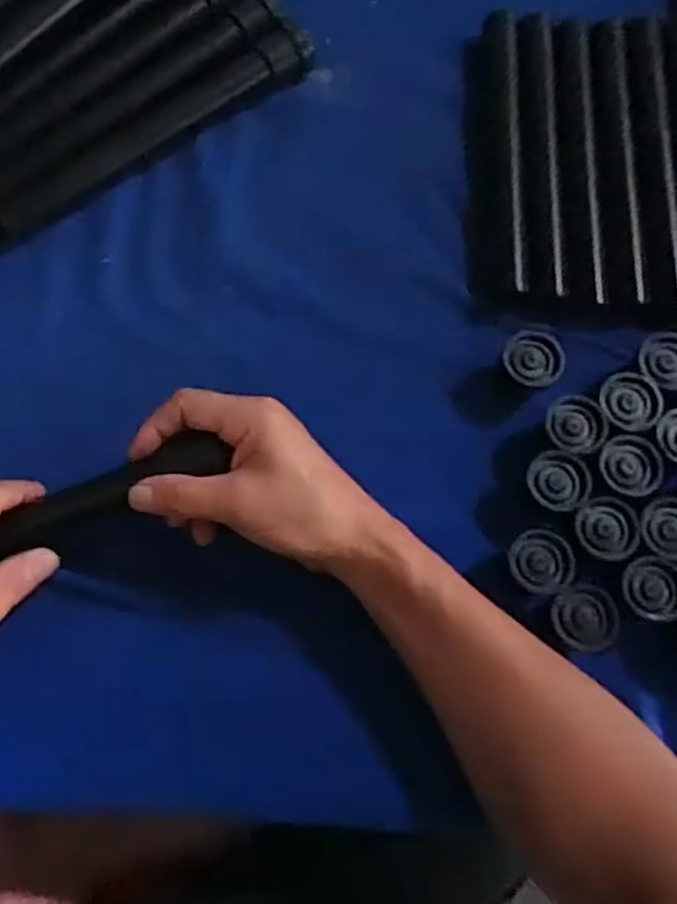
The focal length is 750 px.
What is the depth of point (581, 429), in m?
0.438
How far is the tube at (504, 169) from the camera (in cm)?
50.1
